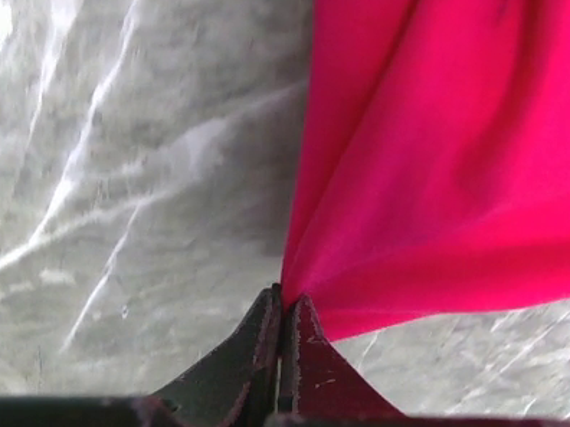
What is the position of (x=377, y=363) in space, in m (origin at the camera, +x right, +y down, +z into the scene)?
(0.037, 0.060, 0.220)

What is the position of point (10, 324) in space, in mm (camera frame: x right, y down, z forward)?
(-79, 32, 165)

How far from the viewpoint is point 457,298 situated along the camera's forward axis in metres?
0.191

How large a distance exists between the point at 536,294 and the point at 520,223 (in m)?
0.038

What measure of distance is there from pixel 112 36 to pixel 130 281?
2.80 inches

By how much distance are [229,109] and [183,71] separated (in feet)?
0.050

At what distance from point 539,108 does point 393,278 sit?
0.067 m

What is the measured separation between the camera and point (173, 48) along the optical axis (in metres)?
0.132

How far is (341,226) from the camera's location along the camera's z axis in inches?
6.18

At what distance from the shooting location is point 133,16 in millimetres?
127

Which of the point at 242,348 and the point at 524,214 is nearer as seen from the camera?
the point at 242,348

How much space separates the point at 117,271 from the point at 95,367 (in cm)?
4.1

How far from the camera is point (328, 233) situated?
6.08 inches

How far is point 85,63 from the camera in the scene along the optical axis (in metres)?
0.130

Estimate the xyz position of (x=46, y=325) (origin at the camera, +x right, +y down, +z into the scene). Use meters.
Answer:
(-0.070, 0.033, 0.168)

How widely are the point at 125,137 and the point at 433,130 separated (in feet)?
0.273

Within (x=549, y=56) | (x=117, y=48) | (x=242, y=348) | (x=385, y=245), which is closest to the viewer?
(x=242, y=348)

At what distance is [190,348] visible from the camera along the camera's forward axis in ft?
0.621

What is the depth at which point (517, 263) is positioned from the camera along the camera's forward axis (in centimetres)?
19.0

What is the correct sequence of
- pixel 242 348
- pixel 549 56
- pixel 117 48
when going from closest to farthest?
pixel 242 348
pixel 117 48
pixel 549 56

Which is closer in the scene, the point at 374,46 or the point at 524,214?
the point at 374,46

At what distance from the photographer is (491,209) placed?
170mm
